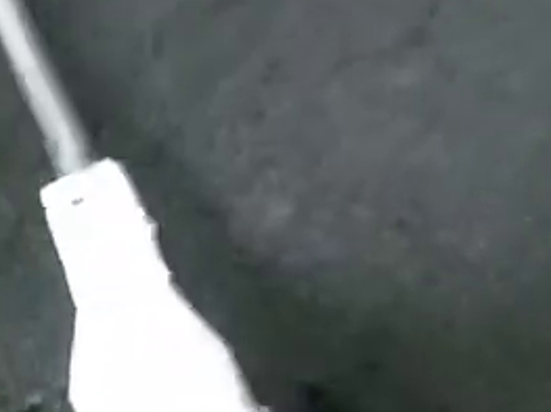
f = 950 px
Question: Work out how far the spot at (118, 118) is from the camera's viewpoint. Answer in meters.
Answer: I'd say 0.124 m.

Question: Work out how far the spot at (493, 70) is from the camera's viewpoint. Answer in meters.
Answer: I'd say 0.125 m.

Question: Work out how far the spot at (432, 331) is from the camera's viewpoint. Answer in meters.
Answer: I'd say 0.136 m.

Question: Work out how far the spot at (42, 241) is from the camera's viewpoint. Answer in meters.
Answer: I'd say 0.129 m.

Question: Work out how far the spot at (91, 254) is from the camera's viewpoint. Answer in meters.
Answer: I'd say 0.122 m.

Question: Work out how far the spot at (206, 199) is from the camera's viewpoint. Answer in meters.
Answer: I'd say 0.128 m.

